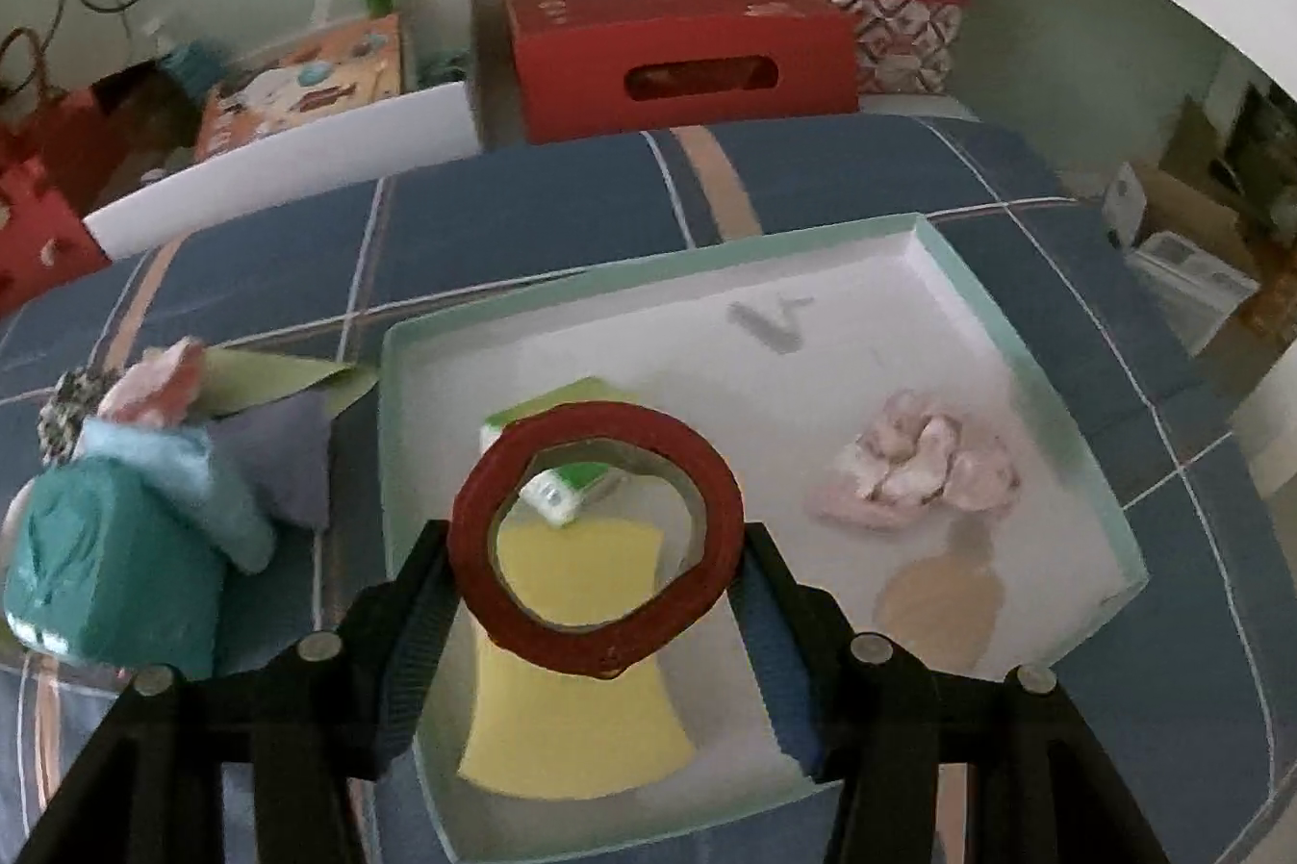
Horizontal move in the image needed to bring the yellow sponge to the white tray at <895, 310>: right.
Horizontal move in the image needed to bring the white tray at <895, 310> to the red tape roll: left.
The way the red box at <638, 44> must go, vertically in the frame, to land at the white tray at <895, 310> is down.
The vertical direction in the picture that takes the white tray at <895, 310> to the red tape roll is down.
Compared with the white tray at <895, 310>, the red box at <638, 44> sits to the left in the photo.
